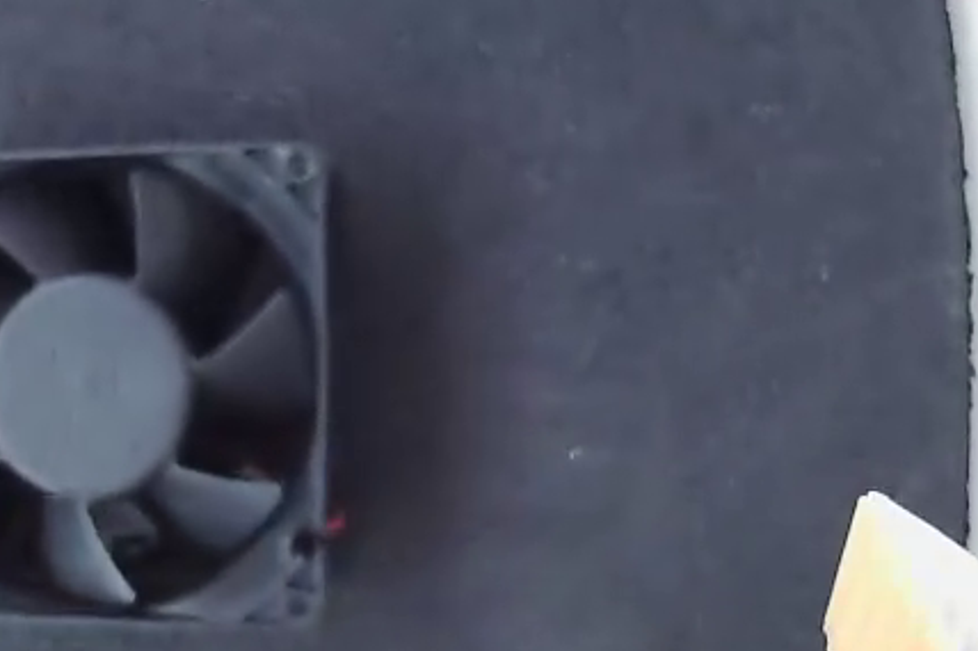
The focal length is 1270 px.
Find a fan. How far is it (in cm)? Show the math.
Pixel: (97, 398)
Opposite edges: (32, 583), (163, 164)
Apparent size = sqrt((163 - 32)**2 + (583 - 164)**2) = 439 px
Physical size ~ 8.8 cm
Depth = focal length * physical size / apparent size = 1270 * 8.8 / 439 = 25.5 cm
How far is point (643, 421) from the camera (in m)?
0.268
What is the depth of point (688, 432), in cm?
26.8
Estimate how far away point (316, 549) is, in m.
0.237
